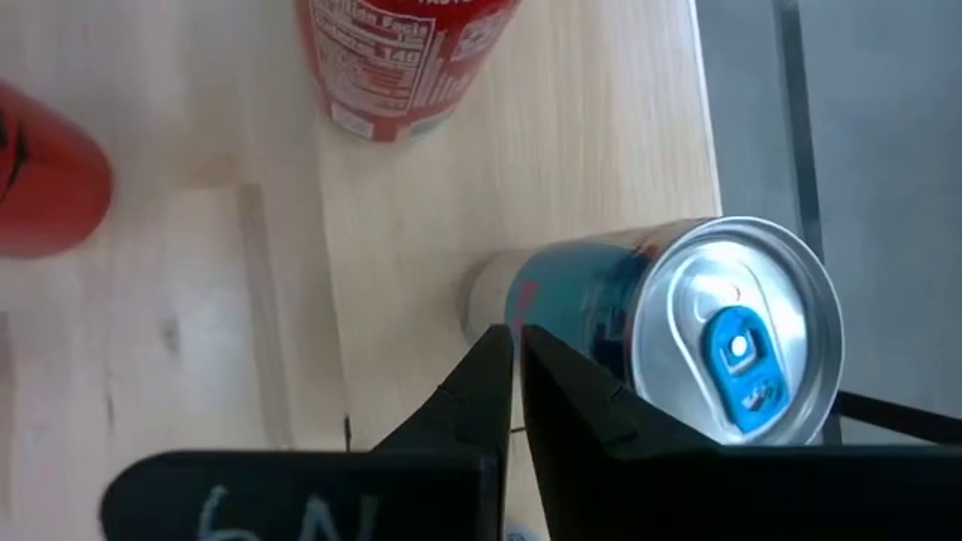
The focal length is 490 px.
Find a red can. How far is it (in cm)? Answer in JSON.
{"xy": [54, 167], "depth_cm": 17.6}
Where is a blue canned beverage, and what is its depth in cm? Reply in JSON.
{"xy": [689, 301], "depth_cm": 9.9}
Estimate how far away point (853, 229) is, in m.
1.429
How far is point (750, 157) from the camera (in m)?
1.338
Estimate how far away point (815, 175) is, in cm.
139.9
